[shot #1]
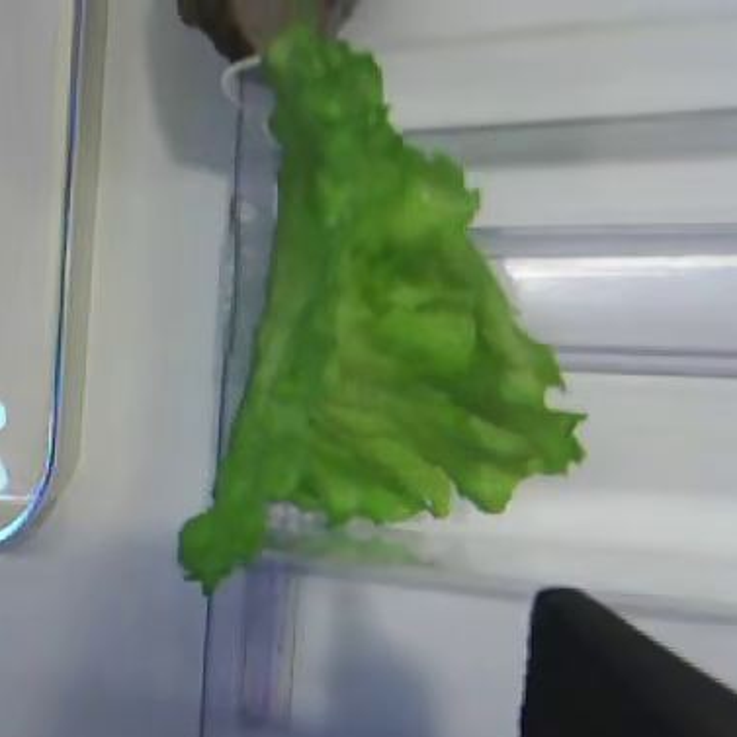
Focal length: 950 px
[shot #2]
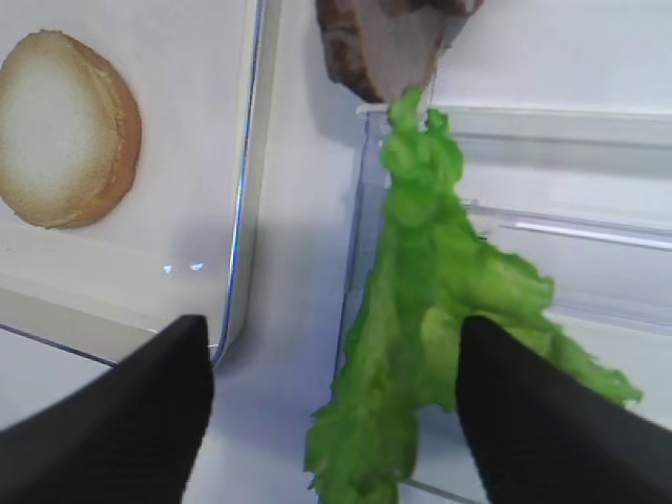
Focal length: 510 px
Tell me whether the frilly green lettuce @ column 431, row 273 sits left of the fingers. No
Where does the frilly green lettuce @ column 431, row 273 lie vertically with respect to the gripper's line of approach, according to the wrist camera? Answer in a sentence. Measured in the wrist cam image, the frilly green lettuce @ column 431, row 273's vertical distance from the end effector's aim line is 16 mm up.
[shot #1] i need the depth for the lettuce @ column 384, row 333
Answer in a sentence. The photo places the lettuce @ column 384, row 333 at a depth of 181 mm.
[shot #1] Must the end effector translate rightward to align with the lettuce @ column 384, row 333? Yes
